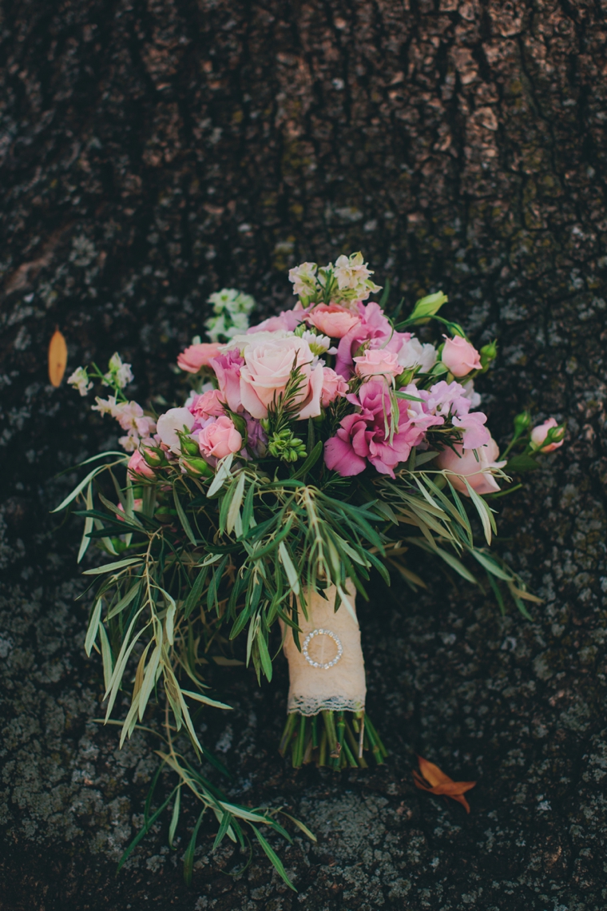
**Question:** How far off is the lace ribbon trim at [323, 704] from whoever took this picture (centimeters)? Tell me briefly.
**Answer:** Maybe 52.1 centimeters.

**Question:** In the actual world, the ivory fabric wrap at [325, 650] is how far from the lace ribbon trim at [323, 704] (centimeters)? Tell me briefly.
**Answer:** Close to 3.8 centimeters.

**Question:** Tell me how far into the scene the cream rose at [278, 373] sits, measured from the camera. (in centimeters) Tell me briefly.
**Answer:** Close to 44.1 centimeters.

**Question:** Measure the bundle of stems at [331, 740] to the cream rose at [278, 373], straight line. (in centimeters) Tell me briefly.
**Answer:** Around 27.0 centimeters, point to point.

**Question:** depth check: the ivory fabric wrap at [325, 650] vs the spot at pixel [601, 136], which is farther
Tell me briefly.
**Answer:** The spot at pixel [601, 136] sits farther back.

